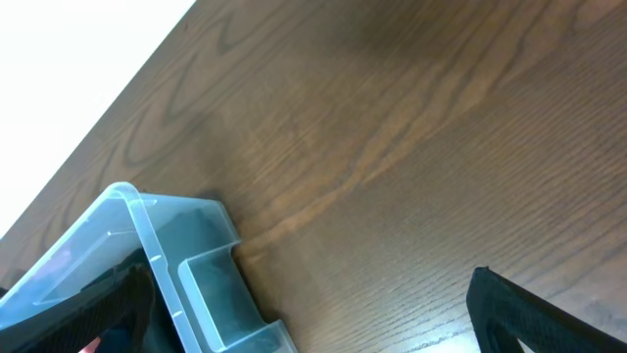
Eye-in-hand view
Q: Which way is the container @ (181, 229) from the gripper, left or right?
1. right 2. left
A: 2.
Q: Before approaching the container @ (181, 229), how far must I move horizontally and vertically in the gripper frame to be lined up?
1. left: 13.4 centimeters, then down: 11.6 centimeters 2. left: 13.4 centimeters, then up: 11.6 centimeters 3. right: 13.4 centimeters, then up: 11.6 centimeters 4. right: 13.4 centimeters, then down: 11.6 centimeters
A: 1.
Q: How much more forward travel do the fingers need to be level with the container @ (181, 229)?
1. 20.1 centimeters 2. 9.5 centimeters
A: 1.
